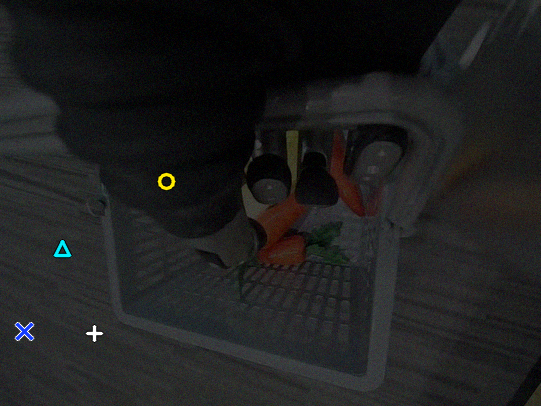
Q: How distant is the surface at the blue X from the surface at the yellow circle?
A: about 156.8 cm
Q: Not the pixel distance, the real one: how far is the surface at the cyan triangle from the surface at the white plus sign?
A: about 34.1 cm
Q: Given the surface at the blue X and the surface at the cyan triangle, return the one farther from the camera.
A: the surface at the blue X
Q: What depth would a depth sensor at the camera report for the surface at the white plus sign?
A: about 95.9 cm
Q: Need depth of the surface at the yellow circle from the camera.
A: about 6.3 cm
